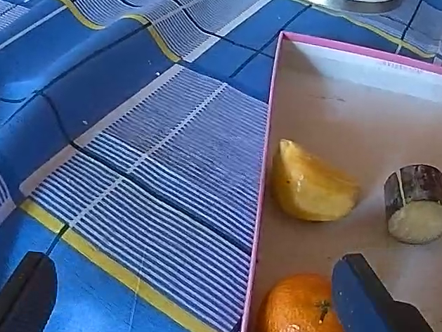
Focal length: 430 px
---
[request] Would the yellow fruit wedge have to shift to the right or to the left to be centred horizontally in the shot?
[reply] Left
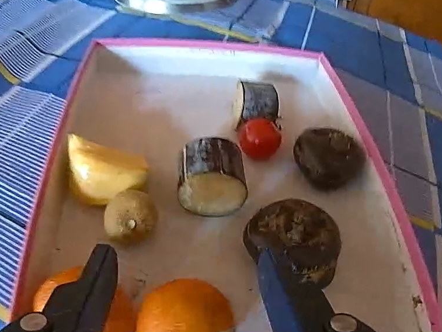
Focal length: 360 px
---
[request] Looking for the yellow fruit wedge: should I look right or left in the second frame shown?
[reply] Left
